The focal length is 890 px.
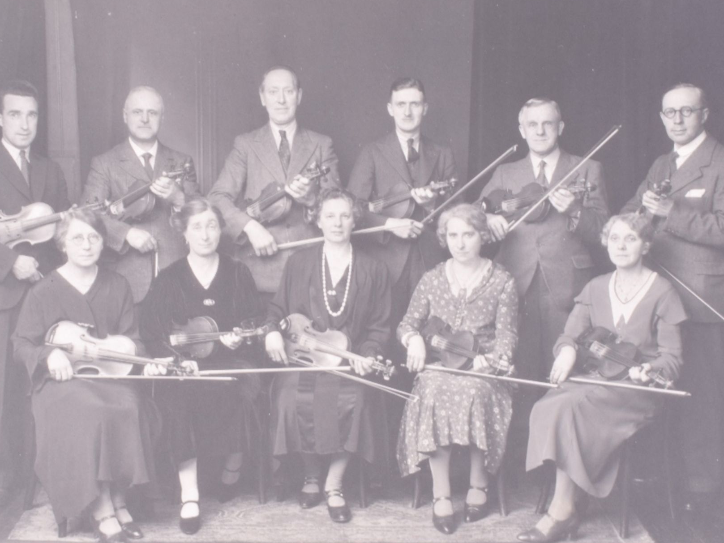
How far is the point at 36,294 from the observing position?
369 cm

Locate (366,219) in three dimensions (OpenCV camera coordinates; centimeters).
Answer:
(2, -25, 422)

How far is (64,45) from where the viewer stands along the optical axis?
15.0 ft

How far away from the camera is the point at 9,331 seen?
4040mm

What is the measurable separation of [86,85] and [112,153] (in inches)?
25.1

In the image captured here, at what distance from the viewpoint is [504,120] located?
4.92 meters

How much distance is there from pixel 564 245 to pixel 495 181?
45 centimetres

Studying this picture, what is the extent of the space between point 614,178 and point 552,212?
0.88 m

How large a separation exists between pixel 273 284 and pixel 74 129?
53.3 inches

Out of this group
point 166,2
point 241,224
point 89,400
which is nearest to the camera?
point 89,400

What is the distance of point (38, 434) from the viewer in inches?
140

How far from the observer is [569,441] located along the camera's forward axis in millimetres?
3549

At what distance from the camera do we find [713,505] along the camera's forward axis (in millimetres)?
3992

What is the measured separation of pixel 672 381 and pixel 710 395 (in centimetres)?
55

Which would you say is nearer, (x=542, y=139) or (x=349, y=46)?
(x=542, y=139)

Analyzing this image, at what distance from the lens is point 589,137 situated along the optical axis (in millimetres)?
4790

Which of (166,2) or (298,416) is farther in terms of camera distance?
(166,2)

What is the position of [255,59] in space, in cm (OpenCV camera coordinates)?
(-60, -120, 504)

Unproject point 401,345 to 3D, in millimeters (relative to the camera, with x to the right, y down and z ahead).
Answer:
(193, 361, 4302)

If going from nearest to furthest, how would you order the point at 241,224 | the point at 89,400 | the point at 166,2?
the point at 89,400
the point at 241,224
the point at 166,2

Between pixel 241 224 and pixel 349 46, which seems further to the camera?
pixel 349 46

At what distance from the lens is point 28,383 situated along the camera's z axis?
4.16m

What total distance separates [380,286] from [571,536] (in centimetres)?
136
